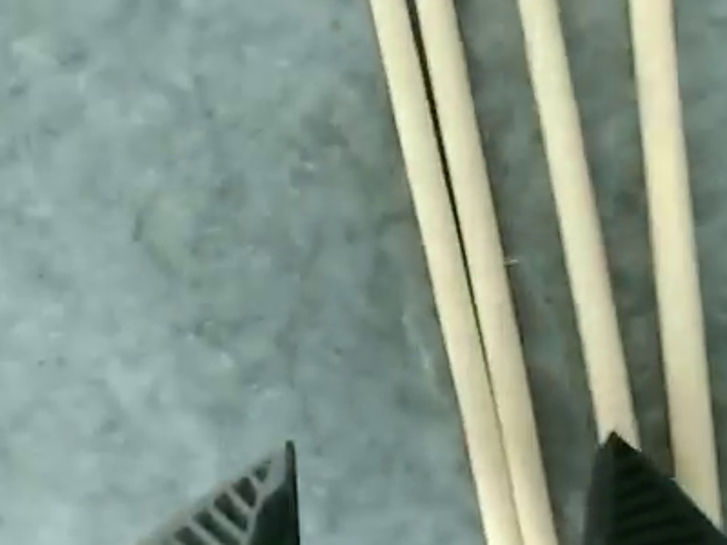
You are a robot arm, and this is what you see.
farther one between the spot at (48, 298) and the spot at (689, 257): the spot at (48, 298)
the others seen at (660, 168) depth from viewpoint: 13 cm
depth reading for the spot at (707, 402): 13 cm
